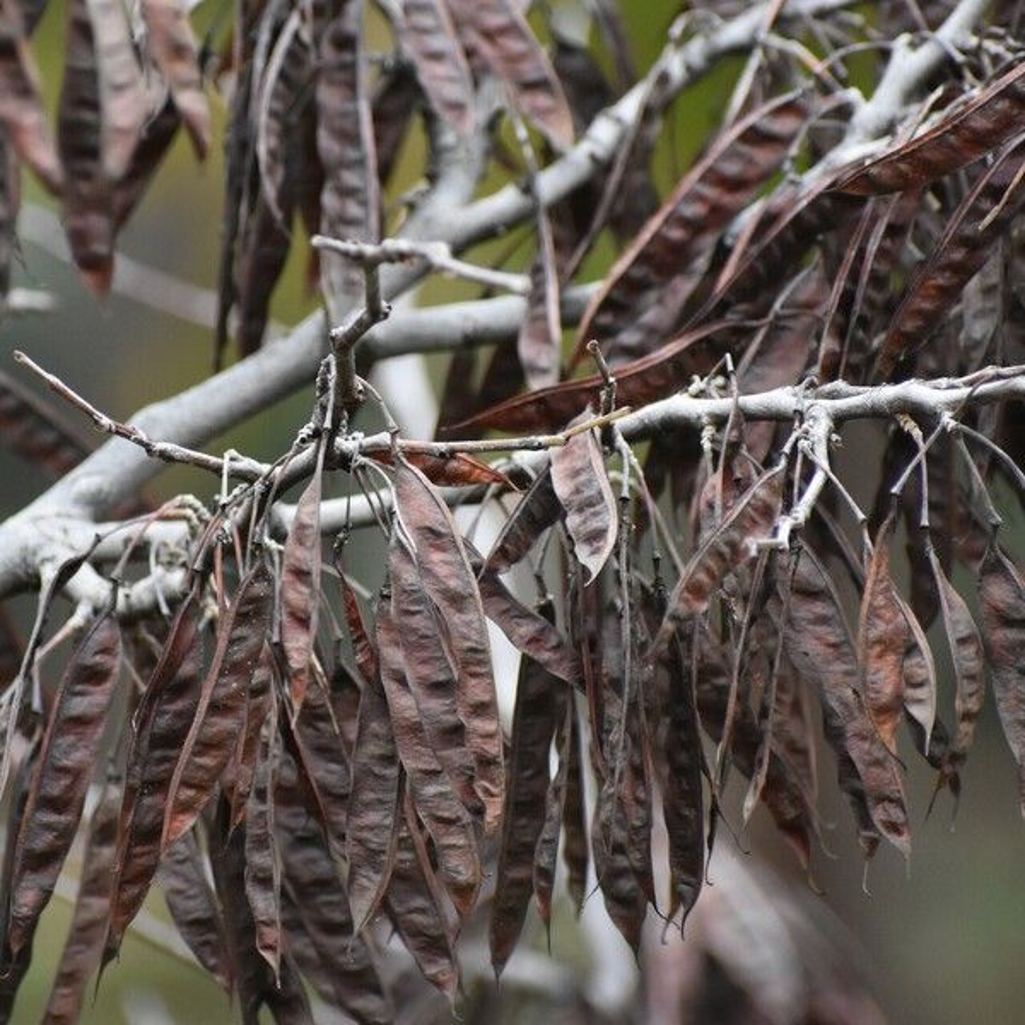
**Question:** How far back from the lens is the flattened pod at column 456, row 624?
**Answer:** 514 millimetres.

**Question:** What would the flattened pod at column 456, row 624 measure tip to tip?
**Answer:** 82 millimetres.

